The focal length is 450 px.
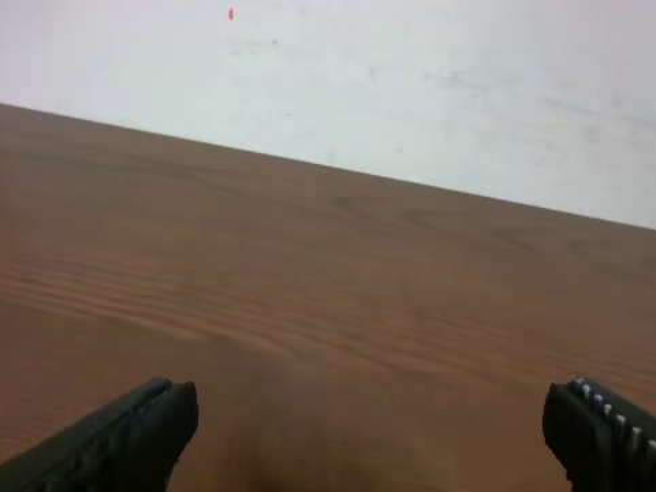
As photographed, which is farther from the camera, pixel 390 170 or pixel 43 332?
pixel 390 170

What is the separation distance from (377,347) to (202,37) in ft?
1.427

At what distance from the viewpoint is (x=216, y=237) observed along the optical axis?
1.436ft

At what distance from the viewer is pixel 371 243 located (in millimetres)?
464

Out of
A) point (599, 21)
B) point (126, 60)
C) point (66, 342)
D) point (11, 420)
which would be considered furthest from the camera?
point (126, 60)

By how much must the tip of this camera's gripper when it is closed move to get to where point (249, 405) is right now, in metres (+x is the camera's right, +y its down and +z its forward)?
(-0.058, 0.067, 0.191)

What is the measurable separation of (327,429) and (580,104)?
0.498 m

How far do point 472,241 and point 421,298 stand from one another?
0.139 metres

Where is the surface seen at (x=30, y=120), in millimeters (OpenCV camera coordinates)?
(-379, -161, 608)

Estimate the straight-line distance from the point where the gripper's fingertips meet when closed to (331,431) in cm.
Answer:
19.9

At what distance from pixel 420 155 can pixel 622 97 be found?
0.854 feet

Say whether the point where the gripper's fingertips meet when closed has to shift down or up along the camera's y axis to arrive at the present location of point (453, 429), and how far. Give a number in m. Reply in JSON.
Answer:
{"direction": "down", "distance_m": 0.087}

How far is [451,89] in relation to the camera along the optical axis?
0.539 m

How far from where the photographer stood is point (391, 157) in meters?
0.598

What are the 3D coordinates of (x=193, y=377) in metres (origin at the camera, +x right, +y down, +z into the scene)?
(-0.087, 0.086, 0.298)

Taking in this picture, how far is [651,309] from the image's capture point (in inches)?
16.78

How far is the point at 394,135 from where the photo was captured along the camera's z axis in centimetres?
58.1

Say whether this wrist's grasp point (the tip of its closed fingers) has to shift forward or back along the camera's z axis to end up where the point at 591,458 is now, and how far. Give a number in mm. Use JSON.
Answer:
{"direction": "back", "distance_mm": 17}

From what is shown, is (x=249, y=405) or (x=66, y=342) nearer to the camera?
(x=249, y=405)

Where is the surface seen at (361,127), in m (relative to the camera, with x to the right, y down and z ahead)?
(0.045, -0.155, 0.582)

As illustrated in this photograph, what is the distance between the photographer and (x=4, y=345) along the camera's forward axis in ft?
0.998

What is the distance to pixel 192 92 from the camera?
0.590 m

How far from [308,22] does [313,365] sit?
40.4cm

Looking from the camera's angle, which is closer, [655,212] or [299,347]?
[299,347]

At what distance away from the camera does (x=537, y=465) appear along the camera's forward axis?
0.878 feet

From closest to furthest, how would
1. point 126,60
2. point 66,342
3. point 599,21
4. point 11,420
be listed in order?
1. point 11,420
2. point 66,342
3. point 599,21
4. point 126,60

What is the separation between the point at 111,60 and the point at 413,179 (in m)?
0.415
